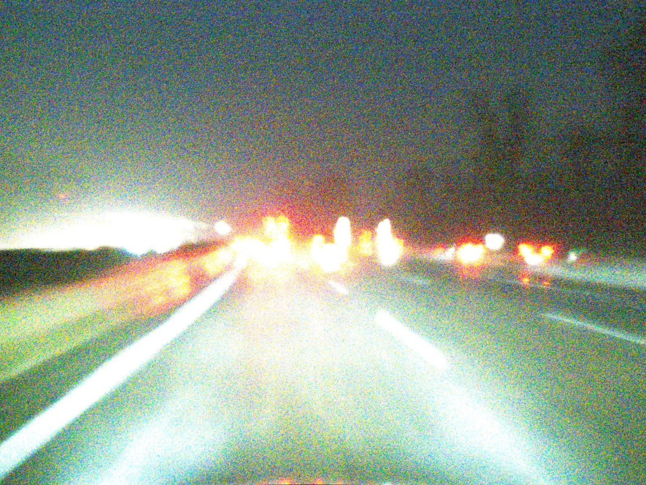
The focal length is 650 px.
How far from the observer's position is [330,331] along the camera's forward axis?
1078 cm

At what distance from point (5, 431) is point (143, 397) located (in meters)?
1.35

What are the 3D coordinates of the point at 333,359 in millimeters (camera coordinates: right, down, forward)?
(133, 1434, 8379)

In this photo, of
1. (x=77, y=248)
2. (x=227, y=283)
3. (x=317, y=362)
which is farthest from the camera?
(x=227, y=283)

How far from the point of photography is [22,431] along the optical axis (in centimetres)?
508

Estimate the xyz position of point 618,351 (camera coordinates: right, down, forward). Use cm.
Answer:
(406, 143, 908)

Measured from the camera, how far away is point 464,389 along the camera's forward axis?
269 inches

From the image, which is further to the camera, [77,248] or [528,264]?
[528,264]

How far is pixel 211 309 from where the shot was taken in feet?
46.0

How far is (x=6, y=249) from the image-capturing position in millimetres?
11365

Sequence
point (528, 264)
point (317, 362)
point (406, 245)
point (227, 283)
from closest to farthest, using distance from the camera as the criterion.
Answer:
point (317, 362)
point (227, 283)
point (528, 264)
point (406, 245)

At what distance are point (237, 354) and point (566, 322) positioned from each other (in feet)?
24.1

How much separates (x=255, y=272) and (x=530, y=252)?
22.1 m

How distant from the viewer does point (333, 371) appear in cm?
750

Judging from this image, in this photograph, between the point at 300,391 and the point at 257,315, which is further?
the point at 257,315

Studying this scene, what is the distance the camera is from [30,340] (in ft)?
25.7

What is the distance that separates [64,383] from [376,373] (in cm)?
340

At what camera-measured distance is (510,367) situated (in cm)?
796

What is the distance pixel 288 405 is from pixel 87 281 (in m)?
6.32

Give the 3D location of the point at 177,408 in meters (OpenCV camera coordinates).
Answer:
(-1.33, 1.43, 5.90)

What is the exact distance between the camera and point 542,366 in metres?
8.00

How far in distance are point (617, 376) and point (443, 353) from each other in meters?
2.20

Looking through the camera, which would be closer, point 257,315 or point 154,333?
point 154,333
